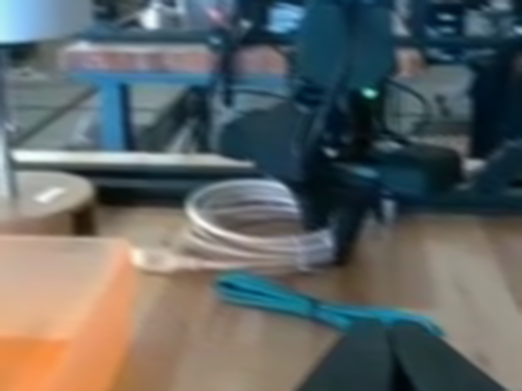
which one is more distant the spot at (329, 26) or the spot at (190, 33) spot at (190, 33)
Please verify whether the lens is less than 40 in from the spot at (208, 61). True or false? false
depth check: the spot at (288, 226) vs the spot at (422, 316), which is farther spot at (288, 226)
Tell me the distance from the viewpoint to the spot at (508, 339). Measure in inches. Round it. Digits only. 21
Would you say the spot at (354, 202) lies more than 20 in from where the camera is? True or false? true
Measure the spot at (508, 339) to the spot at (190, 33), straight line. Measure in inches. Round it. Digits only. 66
